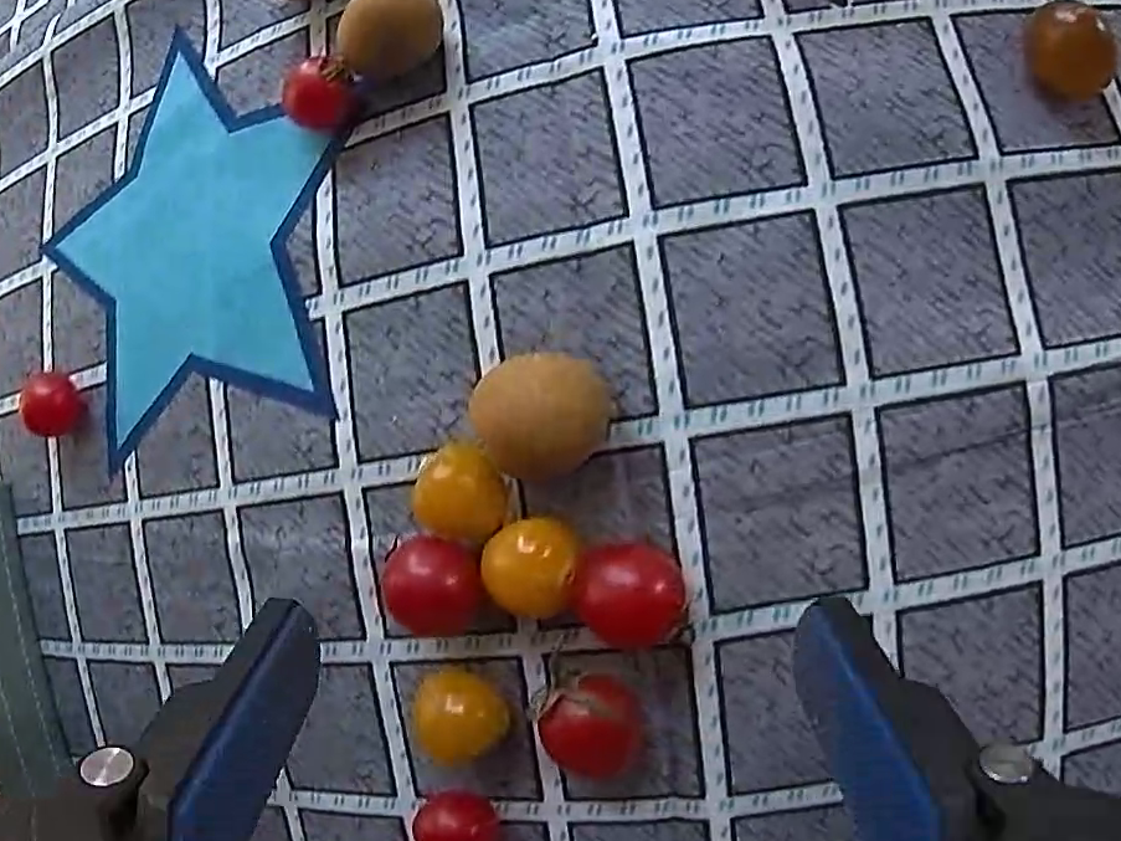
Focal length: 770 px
Q1. Suppose a sheet of paper hides the photo's left half. Would most of the blue star be hidden?
A1. yes

Q2. Wiping the photo from its right edge toward its left edge, which gets reached sooner, the brown longan or the red tomato seen at (319,91)?
A2. the brown longan

Q3. If this photo were rotated 90 degrees counterclockwise, would the red tomato seen at (319,91) end up nearer the bottom or top?
A3. bottom

Q4. Suppose a toy car drives from the blue star straight to the photo's left side. Does it have to cross the middle of the photo?
A4. no

